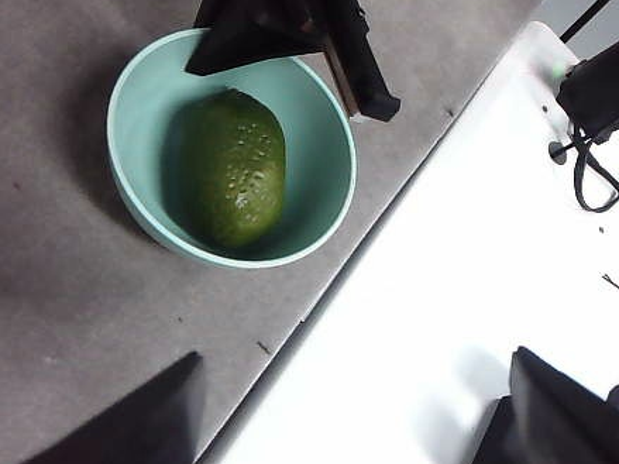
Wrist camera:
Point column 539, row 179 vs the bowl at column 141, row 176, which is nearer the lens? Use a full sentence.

Weighing point column 539, row 179 against the bowl at column 141, row 176 for camera distance, the nearer is the bowl at column 141, row 176.

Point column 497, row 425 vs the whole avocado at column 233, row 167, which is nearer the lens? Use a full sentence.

Weighing point column 497, row 425 against the whole avocado at column 233, row 167 for camera distance, the nearer is the whole avocado at column 233, row 167.

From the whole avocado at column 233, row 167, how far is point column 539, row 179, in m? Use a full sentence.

A string stretched from the whole avocado at column 233, row 167 to point column 539, row 179 would measure 0.268 metres.

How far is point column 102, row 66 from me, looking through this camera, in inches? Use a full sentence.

Along the camera's viewing axis, point column 102, row 66 is 13.3 inches out.

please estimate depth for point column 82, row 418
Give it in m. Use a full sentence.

Point column 82, row 418 has a depth from the camera of 0.291 metres.

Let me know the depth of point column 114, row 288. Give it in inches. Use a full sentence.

Measured from the camera, point column 114, row 288 is 12.2 inches away.

